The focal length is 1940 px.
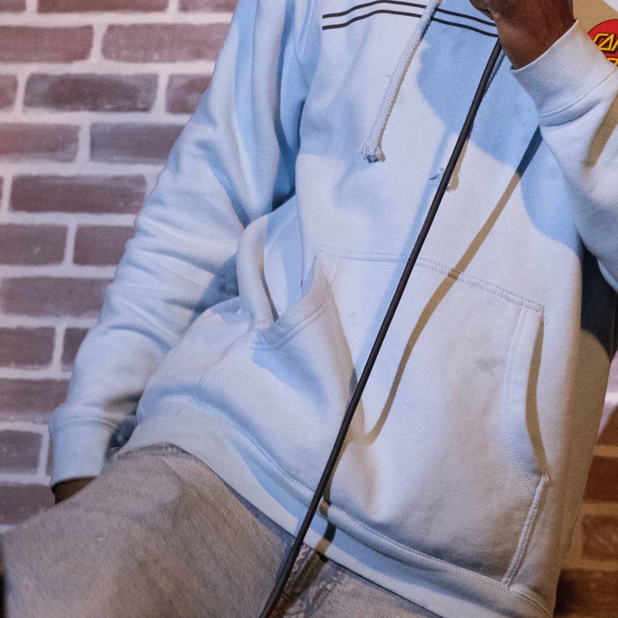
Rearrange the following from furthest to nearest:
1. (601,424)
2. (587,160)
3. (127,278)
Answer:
(601,424), (127,278), (587,160)

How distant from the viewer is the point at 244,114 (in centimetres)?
259

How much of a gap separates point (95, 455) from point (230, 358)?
22cm

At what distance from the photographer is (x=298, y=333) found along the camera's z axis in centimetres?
229

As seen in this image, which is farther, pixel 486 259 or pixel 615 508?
pixel 615 508

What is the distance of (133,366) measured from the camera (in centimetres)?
250

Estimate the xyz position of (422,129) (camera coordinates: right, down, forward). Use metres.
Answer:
(0.14, -0.22, 2.40)

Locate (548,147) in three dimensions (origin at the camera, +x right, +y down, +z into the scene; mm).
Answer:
(281, -189, 2268)

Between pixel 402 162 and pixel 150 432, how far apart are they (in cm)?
45

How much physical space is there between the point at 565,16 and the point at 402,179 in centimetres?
30

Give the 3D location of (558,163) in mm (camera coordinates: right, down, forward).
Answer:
(284, -166, 2205)

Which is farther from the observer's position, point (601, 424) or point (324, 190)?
point (601, 424)

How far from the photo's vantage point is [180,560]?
2.19 m

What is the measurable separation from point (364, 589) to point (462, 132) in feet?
1.82

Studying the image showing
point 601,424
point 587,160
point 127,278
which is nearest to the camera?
point 587,160

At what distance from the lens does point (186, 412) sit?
2345 millimetres

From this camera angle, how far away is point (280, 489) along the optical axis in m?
2.26

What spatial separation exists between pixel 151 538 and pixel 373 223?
475mm

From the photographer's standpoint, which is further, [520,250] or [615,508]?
[615,508]

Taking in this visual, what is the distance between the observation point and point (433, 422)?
2.24 meters

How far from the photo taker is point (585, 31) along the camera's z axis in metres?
2.45

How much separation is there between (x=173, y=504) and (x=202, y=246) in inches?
18.0

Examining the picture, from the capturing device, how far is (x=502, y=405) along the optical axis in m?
2.26
